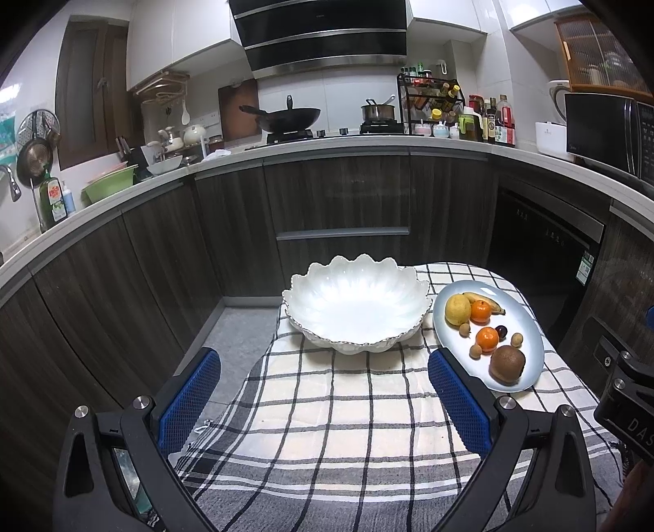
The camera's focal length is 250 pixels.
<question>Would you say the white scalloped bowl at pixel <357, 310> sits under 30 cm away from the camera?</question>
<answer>nope</answer>
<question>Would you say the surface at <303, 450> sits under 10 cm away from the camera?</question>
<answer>nope</answer>
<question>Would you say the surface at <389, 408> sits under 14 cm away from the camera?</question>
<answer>nope</answer>
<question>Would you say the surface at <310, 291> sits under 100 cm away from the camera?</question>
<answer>yep</answer>
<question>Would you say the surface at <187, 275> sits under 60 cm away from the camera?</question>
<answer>nope</answer>
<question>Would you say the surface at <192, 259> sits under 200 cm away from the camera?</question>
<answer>yep</answer>
